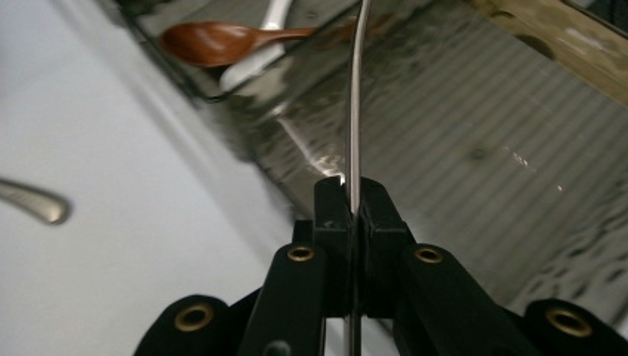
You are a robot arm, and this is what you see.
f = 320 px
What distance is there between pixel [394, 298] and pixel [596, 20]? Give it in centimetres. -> 28.6 cm
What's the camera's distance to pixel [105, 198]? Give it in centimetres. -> 22.0 cm
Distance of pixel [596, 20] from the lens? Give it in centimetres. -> 23.5 cm
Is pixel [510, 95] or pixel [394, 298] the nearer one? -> pixel [394, 298]
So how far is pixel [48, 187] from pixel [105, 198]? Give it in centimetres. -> 4.4 cm
